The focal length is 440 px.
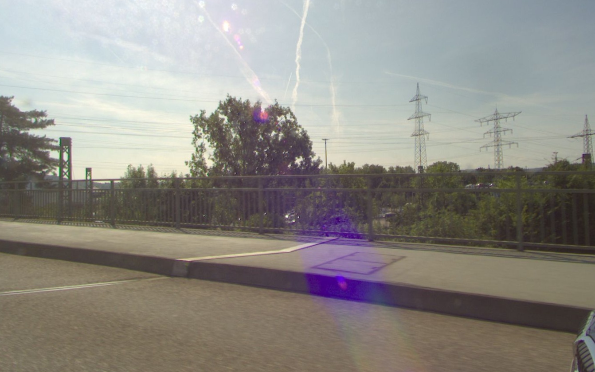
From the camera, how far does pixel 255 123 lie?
51.1 meters

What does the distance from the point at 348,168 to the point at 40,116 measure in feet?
117

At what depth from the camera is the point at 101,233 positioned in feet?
31.8

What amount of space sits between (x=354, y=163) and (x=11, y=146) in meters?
38.3

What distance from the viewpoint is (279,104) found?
56.1 meters

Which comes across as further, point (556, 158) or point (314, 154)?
point (314, 154)

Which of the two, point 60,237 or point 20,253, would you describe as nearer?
point 20,253

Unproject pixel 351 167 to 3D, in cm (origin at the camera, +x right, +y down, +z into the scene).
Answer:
(723, -244, 5825)

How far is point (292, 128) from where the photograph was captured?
57023 mm

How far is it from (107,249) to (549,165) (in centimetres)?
2454

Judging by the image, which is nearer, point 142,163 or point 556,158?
point 556,158

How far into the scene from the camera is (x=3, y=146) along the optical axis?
1342 inches

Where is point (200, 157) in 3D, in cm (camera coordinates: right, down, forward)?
(-1196, -343, 5314)

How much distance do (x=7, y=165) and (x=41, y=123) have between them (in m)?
4.46

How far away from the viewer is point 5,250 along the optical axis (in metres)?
8.92

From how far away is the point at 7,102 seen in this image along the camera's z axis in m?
33.1

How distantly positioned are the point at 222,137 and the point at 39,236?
4523 cm

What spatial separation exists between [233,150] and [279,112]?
24.3 ft

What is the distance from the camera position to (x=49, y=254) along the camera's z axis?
319 inches

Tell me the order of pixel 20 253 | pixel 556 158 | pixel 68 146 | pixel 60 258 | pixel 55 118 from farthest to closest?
1. pixel 55 118
2. pixel 556 158
3. pixel 68 146
4. pixel 20 253
5. pixel 60 258

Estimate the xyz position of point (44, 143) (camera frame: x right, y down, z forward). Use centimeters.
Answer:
(-2046, -331, 3491)

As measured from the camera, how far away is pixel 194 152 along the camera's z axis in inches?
2093

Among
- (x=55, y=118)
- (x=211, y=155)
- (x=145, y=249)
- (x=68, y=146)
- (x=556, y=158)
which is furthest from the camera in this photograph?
(x=211, y=155)
